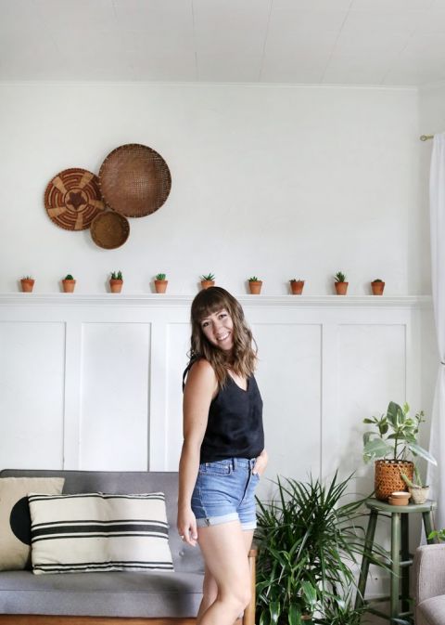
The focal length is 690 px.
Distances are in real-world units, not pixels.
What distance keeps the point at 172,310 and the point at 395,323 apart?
118cm

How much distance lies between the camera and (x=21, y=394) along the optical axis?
3.64 m

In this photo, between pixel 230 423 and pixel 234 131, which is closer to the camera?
pixel 230 423

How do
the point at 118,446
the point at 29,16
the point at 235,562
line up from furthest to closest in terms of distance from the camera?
the point at 118,446
the point at 29,16
the point at 235,562

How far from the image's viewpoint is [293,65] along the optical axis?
352 centimetres

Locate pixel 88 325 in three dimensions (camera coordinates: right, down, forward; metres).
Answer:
(-0.71, 0.07, 3.66)

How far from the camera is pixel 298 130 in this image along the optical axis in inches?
148

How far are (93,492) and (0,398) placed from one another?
818 millimetres

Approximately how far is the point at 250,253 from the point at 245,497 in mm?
1681

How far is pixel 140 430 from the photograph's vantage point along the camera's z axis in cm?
362

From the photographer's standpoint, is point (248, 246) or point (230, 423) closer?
point (230, 423)

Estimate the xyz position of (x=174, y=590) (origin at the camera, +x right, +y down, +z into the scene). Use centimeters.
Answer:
(-18, 105, 261)

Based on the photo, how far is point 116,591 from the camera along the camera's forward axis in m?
2.61

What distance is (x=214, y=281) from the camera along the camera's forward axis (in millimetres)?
3676

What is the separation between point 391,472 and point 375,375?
21.6 inches

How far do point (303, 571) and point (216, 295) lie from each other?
1.45 m

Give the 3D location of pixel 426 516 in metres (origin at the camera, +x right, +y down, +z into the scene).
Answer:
(0.98, 0.98, 3.33)

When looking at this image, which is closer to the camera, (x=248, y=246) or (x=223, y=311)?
(x=223, y=311)

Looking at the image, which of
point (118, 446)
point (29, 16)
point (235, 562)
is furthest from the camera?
point (118, 446)

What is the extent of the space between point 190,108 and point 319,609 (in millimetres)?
2605

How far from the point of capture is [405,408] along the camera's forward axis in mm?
3424

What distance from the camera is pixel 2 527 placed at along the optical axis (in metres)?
2.94

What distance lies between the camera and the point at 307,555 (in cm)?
308
